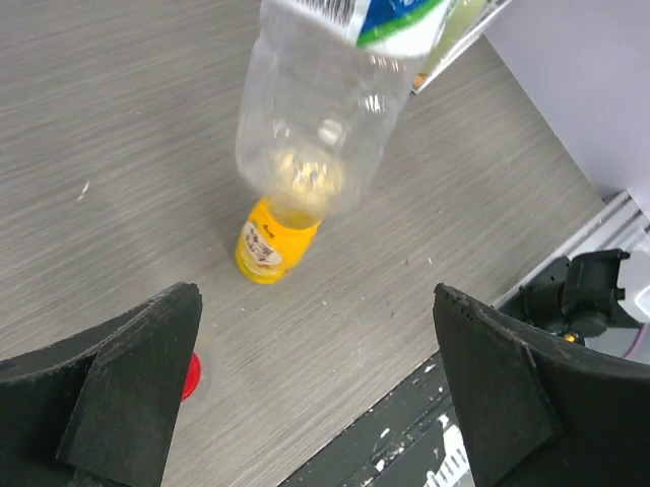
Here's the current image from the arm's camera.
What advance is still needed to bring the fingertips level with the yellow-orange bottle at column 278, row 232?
5.0 in
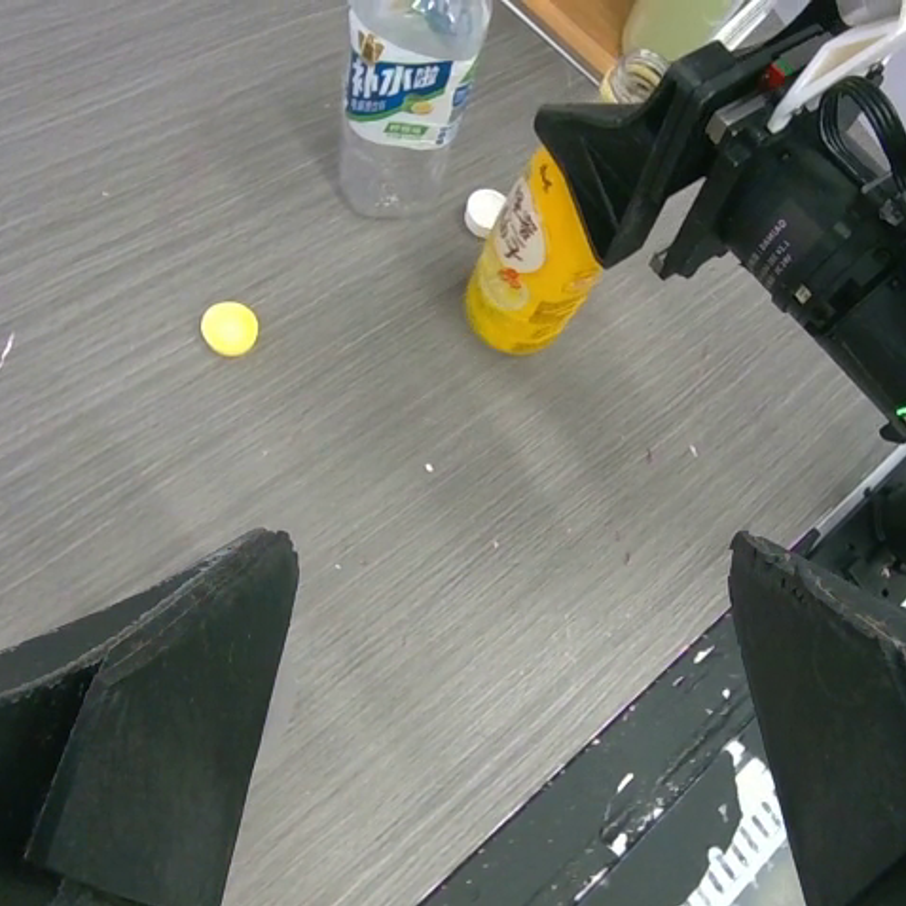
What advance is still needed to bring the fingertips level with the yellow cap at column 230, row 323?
10.2 in
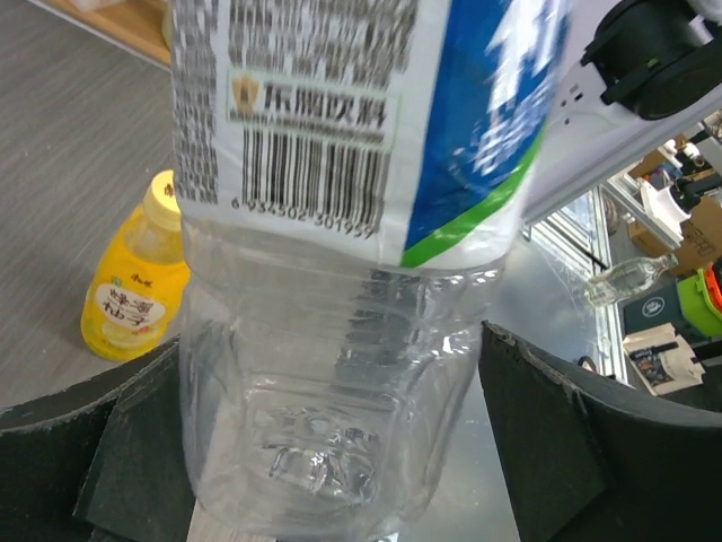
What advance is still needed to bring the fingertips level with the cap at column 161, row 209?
3.9 in
